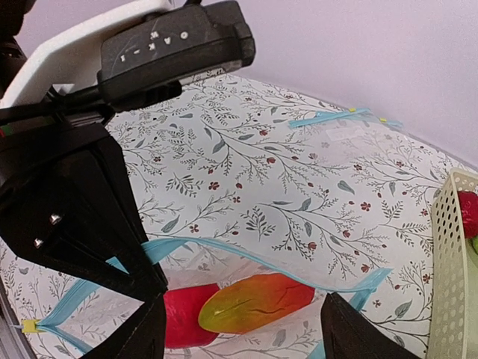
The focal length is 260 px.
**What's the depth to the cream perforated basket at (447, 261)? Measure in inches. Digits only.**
9.3

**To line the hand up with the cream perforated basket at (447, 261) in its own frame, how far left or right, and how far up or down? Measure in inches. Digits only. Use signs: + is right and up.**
[10.3, -4.3]

